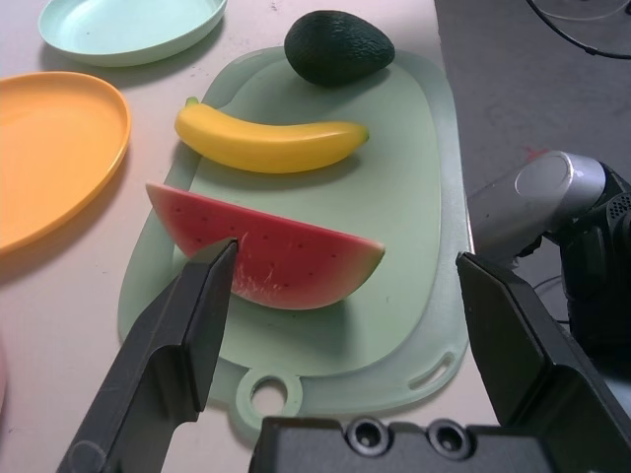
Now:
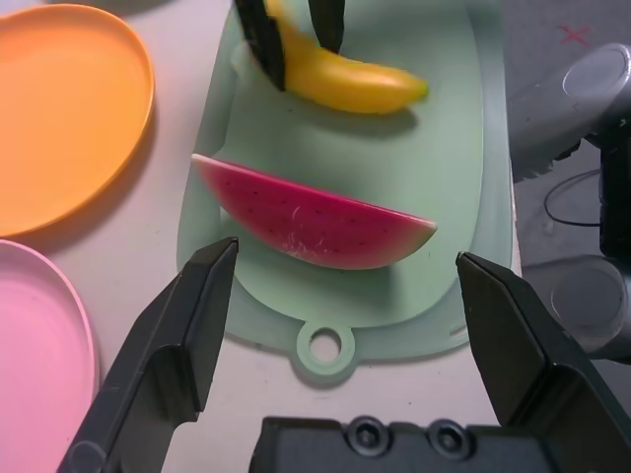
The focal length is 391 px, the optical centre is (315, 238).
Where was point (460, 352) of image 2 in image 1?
[420, 408]
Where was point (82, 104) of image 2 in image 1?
[57, 154]
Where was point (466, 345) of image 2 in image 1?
[426, 400]
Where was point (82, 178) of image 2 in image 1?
[37, 218]
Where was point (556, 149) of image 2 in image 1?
[517, 245]
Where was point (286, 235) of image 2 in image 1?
[235, 267]
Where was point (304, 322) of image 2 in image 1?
[247, 369]
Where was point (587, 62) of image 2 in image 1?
[534, 167]
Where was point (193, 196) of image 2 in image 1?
[149, 239]
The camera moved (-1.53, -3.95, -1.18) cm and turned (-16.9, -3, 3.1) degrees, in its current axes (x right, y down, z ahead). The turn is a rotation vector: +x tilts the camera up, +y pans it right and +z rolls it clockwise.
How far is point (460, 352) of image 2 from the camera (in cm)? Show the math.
Same point in image 1: (420, 408)
Lens distortion: small
Corrected for the turn = (420, 408) rotated by (16.9, 3, -3.1) degrees = (439, 279)
Parallax in y = 279 - 352 = -73 px
Pixels from centre = 279 - 238 = 41 px
Depth = (focal length · move down - pixels from centre · move ahead) / parallax = (391 · (-3.95) - 41 · (-1.18)) / (-73) = (-1544.45 - (-48.38)) / (-73) = -1496.07 / (-73) = 20.5 cm
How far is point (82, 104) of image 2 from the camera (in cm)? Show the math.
Same point in image 1: (57, 154)
Lens distortion: small
Corrected for the turn = (57, 154) rotated by (16.9, 3, -3.1) degrees = (52, 42)
Parallax in y = 42 - 104 = -62 px
Pixels from centre = 42 - 238 = -196 px
Depth = (focal length · move down - pixels from centre · move ahead) / parallax = (391 · (-3.95) - (-196) · (-1.18)) / (-62) = (-1544.45 - 231.28) / (-62) = -1775.73 / (-62) = 28.6 cm
